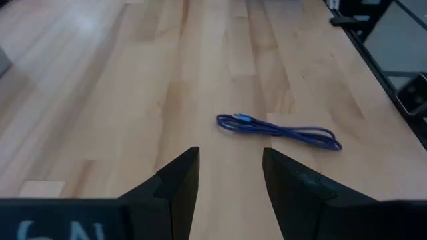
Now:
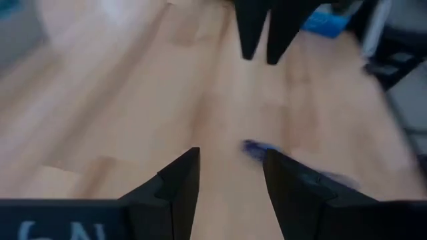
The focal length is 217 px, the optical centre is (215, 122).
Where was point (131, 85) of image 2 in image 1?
[99, 90]
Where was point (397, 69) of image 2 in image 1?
[368, 16]
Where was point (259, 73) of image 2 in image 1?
[225, 50]
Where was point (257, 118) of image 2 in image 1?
[227, 93]
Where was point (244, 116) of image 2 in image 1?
[214, 94]
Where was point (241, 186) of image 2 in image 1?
[219, 159]
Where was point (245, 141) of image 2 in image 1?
[217, 117]
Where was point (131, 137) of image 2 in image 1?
[106, 137]
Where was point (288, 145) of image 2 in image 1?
[261, 111]
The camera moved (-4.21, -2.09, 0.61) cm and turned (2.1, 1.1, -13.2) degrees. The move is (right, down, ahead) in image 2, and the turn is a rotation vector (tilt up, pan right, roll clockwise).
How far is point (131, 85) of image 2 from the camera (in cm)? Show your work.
Same point in image 1: (99, 90)
Lens distortion: small
Corrected for the turn = (99, 90) rotated by (-2.1, -1.1, 13.2) degrees = (104, 72)
Disparity in x = 104 - 131 = -27 px
Pixels from centre = 104 - 215 = -111 px
Depth = (focal length * move right - pixels from centre * move ahead) / disparity = (217 * (-4.21) - (-111) * 0.61) / (-27) = (-913.57 - (-67.71)) / (-27) = -845.86 / (-27) = 31.3 cm
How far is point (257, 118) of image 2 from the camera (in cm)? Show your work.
Same point in image 1: (227, 93)
Lens distortion: small
Corrected for the turn = (227, 93) rotated by (-2.1, -1.1, 13.2) degrees = (228, 104)
Disparity in x = 228 - 257 = -29 px
Pixels from centre = 228 - 215 = 13 px
Depth = (focal length * move right - pixels from centre * move ahead) / disparity = (217 * (-4.21) - 13 * 0.61) / (-29) = (-913.57 - 7.93) / (-29) = -921.5 / (-29) = 31.8 cm
